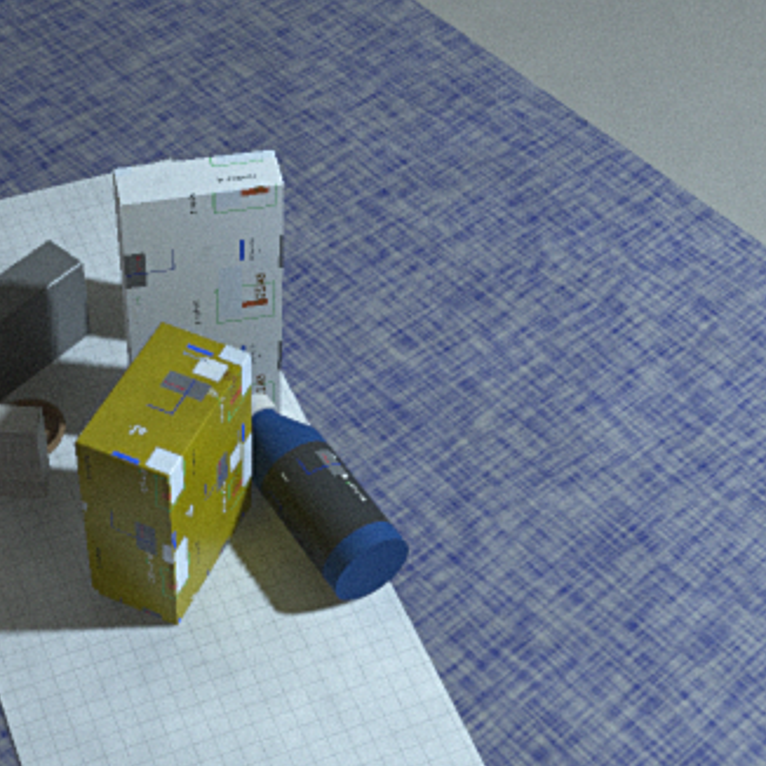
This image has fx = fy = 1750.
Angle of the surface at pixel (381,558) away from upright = 0°
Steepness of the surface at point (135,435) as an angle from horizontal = 0°
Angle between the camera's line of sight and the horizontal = 49°
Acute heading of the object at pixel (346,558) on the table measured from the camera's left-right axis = 57°
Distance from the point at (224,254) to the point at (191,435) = 132 mm
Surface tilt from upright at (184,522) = 0°
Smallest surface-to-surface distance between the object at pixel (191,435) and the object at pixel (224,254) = 32 mm
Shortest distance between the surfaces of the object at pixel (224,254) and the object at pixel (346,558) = 5 mm
